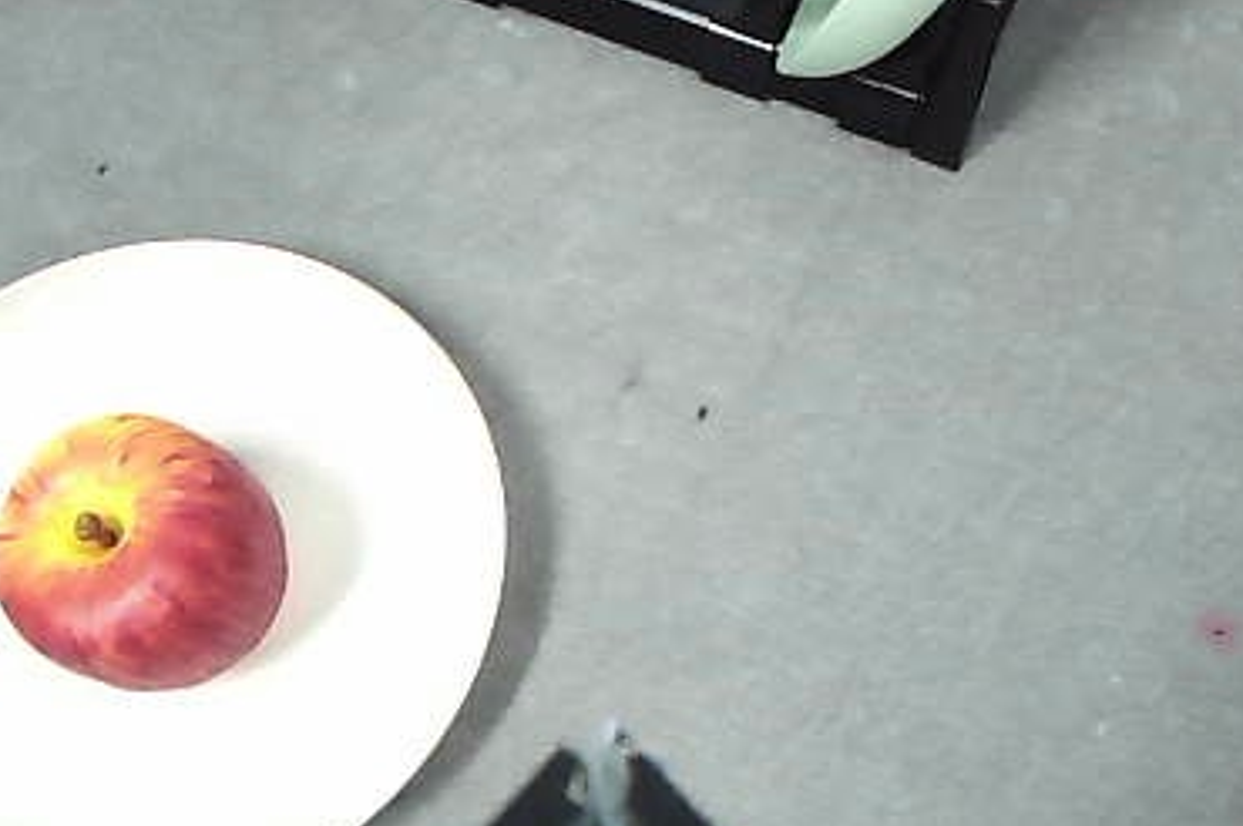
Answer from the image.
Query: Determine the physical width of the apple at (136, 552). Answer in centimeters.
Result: approximately 7.3 cm
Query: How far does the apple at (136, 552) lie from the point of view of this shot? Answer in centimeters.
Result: approximately 38.2 cm
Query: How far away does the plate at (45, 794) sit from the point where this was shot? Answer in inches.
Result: approximately 16.5 in
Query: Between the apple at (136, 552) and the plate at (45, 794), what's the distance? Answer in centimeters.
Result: approximately 8.6 cm
